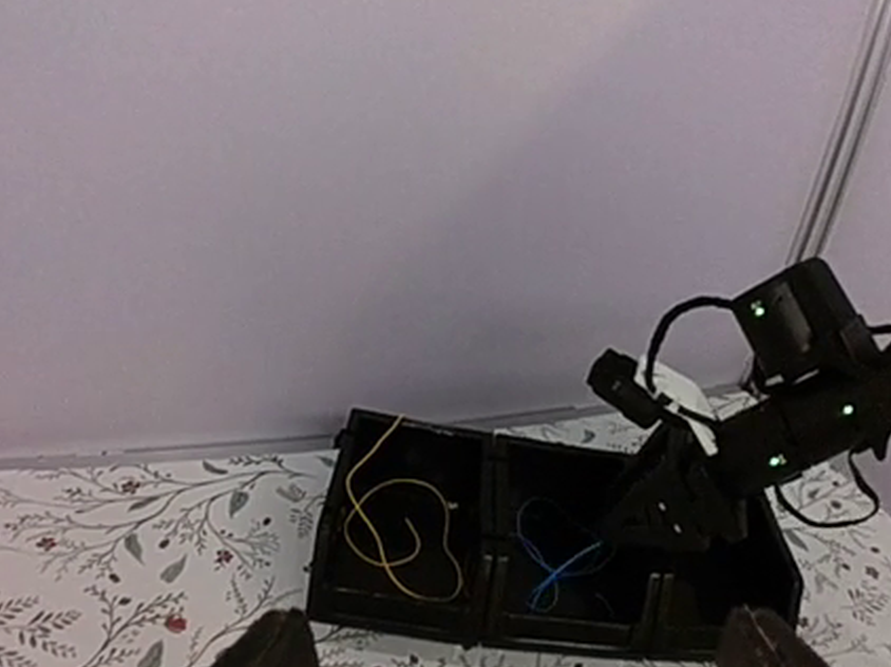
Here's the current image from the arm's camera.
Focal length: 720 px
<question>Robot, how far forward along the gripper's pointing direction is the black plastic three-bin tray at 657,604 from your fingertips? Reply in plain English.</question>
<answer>10.5in along the approach axis.</answer>
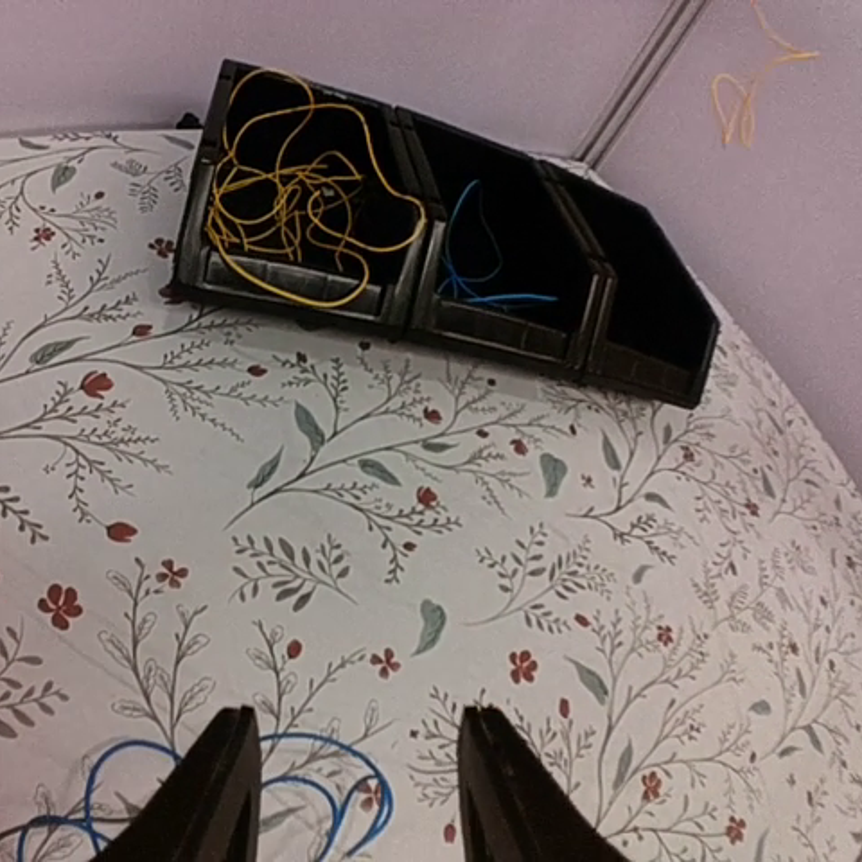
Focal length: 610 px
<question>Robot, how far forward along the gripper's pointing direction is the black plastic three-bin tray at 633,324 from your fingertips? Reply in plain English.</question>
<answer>15.0in along the approach axis.</answer>
